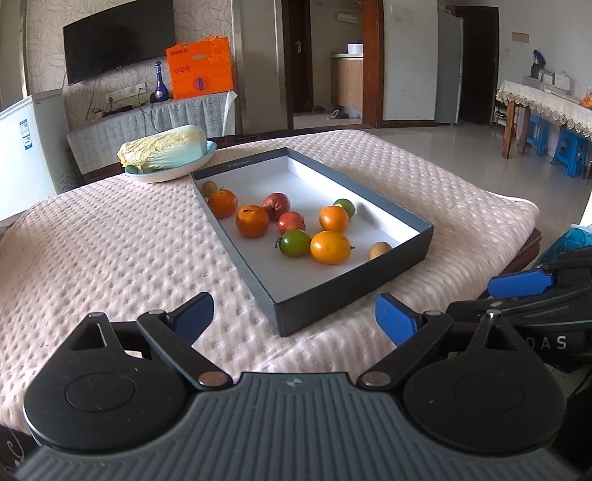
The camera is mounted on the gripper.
Comparing the box seen at [200, 67] with the orange seen at [251, 219], which is smaller in real life?
(a) the box
(b) the orange
b
Seen from the wrist camera, is moving the plate seen at [161, 176] toward the orange seen at [251, 219] a move to the right or to the left?
(a) left
(b) right
b
Relative to where the orange seen at [251, 219] is, is the plate seen at [161, 176] closer to the lens or farther from it?
(a) closer
(b) farther
b
Would the box seen at [200, 67] need to be nudged right or left to be horizontally centred in the image?
(a) left
(b) right
b
Should the orange seen at [251, 219] go down or up in the frame in order to reach the box seen at [200, 67]?
(a) down
(b) up
b
Which is it for the box seen at [200, 67] to reach the plate seen at [161, 176]: farther from the camera, or closer to it?
(a) closer
(b) farther
a
Against the box seen at [200, 67], is the plate seen at [161, 176] down or up in the picture?
(a) up
(b) down
b
